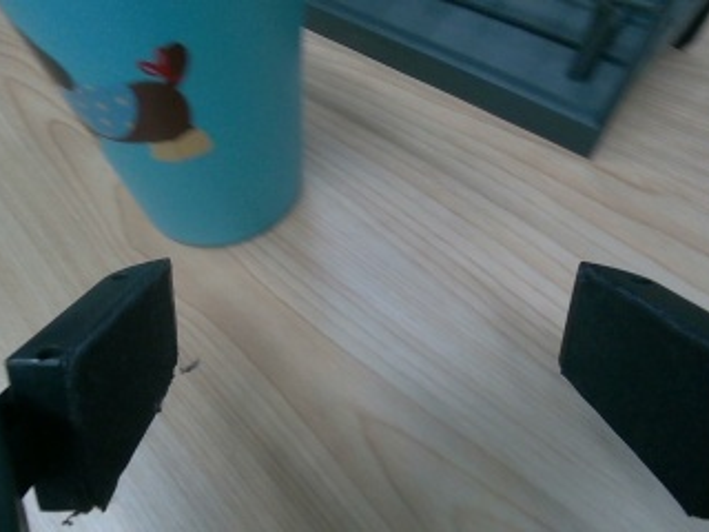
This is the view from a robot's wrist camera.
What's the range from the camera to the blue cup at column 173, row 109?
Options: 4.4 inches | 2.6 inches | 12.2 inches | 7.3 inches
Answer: 4.4 inches
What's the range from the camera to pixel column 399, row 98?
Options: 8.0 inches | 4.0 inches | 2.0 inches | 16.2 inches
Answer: 8.0 inches
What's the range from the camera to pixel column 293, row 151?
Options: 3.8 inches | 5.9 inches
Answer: 5.9 inches
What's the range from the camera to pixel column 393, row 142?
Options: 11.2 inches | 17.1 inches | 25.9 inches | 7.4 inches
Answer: 7.4 inches
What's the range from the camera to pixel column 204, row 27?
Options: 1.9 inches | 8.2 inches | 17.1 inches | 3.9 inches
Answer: 3.9 inches
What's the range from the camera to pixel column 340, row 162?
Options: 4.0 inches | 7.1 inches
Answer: 7.1 inches
